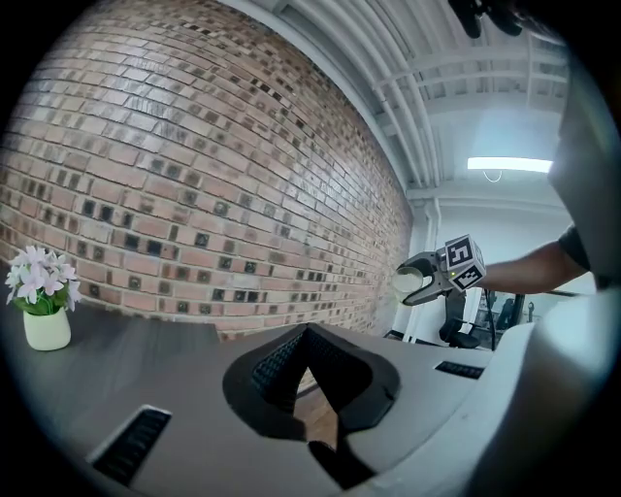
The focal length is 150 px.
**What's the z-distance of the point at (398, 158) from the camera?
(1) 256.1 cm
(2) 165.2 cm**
(2)

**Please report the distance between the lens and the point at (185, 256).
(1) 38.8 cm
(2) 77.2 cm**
(1)

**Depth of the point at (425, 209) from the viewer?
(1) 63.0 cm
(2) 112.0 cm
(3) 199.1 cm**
(3)

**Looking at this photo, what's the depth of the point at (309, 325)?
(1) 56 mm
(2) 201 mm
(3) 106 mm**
(3)

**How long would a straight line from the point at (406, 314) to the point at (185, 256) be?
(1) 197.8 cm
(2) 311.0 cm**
(2)

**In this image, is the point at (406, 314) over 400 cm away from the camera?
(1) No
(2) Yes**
(1)

